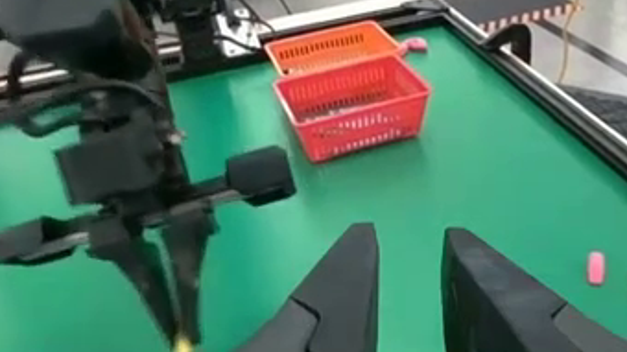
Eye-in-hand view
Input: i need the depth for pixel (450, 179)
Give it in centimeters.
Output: 58 cm
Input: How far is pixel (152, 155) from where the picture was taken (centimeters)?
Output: 35 cm
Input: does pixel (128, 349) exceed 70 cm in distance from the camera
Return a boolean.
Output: false
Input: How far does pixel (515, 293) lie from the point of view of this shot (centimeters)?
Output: 8 cm
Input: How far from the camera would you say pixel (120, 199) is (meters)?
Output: 0.37 m
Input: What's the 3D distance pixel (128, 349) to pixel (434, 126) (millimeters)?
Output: 383 mm
